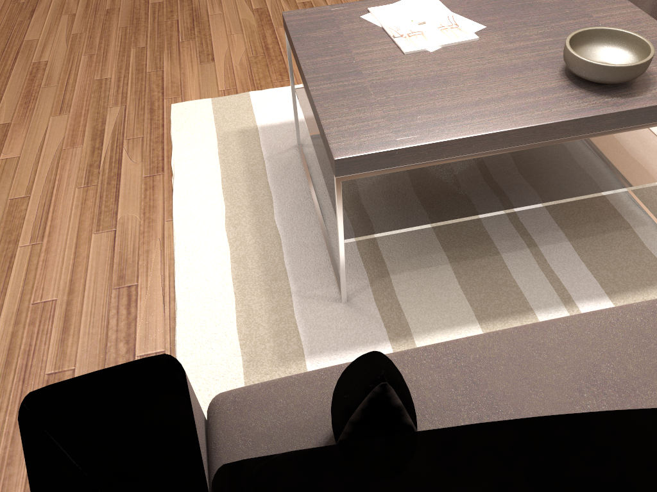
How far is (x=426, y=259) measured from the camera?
1.86m

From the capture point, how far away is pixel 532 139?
1440 mm

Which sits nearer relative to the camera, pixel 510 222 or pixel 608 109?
pixel 608 109

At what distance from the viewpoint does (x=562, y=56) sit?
64.4 inches

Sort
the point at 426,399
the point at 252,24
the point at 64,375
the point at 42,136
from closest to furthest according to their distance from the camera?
the point at 426,399 < the point at 64,375 < the point at 42,136 < the point at 252,24

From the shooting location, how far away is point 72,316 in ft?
5.84

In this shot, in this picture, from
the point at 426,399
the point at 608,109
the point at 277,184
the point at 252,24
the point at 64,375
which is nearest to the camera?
the point at 426,399

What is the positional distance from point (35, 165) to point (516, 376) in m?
2.15

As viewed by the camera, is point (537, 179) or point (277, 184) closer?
point (537, 179)

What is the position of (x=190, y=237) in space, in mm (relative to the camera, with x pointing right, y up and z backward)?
(-481, 30, -1989)

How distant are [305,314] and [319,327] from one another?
67mm

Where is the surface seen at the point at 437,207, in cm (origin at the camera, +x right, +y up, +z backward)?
(31, 11, -164)

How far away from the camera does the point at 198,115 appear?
8.29 feet

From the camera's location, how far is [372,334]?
1667mm

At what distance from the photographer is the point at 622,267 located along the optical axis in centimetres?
180

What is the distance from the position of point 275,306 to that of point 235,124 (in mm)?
1035

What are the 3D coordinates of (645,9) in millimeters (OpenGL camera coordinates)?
(1461, 1091, -2626)

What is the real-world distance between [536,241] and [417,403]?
3.81 ft

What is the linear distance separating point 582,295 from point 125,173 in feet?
5.68

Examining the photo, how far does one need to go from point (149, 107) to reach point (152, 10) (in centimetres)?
108

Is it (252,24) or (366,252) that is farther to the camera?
(252,24)

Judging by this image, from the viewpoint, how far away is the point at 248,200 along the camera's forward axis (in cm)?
211

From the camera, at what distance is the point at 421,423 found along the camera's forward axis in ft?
2.87
